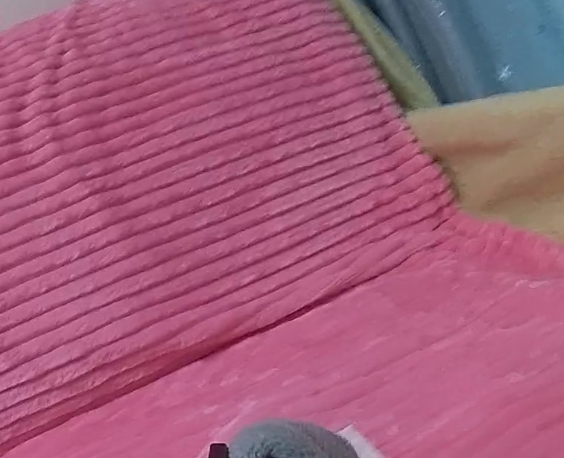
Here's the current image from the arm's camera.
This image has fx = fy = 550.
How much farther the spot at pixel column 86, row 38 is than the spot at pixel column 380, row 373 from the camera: 198 mm.
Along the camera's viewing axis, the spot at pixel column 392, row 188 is 636 mm out.
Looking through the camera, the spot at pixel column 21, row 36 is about 589 mm away.
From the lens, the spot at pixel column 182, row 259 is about 552 mm away.
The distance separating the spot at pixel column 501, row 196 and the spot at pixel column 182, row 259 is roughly 344 mm.
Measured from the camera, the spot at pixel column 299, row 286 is 578 mm away.
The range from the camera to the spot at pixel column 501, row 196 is 577 mm.
